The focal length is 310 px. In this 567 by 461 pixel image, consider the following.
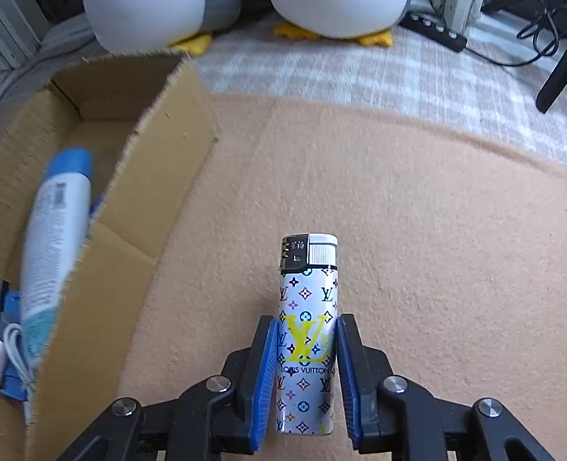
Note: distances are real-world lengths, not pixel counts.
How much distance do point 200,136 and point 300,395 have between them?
14.8cm

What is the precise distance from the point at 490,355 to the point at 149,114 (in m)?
0.20

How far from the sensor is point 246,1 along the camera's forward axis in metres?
0.28

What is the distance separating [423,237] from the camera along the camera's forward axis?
0.513ft

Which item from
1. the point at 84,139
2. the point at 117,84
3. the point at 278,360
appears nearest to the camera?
the point at 278,360

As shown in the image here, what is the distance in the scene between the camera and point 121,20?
0.693ft

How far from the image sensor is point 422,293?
0.14 meters

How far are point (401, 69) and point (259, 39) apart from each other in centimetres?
13.0

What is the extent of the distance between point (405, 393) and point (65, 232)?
16.9cm

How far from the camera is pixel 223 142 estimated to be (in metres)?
0.20

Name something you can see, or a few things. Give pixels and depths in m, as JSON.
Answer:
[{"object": "box", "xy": [162, 155], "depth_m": 0.146}]

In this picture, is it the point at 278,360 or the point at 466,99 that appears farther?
the point at 466,99

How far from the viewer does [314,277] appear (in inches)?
4.50

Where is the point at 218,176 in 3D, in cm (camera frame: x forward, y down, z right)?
(18.9, -3.3, -4.0)

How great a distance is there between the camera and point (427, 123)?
18.7cm

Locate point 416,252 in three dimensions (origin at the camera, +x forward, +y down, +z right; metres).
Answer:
(0.154, 0.011, 0.069)

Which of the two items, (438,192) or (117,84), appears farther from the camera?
(117,84)

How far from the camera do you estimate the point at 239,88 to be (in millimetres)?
224
